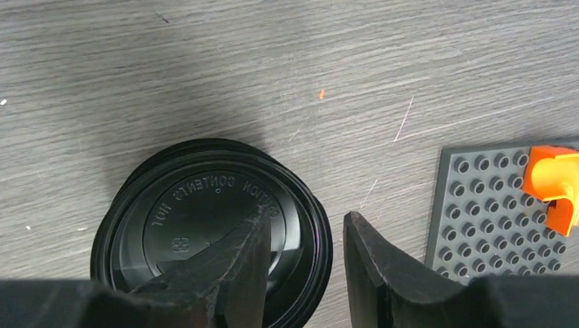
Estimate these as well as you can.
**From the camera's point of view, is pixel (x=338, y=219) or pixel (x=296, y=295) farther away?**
pixel (x=338, y=219)

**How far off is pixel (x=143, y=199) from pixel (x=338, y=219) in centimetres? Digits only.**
12

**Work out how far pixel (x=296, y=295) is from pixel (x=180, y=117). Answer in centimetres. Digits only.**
10

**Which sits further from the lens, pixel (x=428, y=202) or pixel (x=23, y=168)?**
pixel (x=428, y=202)

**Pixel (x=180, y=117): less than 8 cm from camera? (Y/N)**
N

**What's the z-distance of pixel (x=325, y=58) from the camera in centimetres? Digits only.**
19

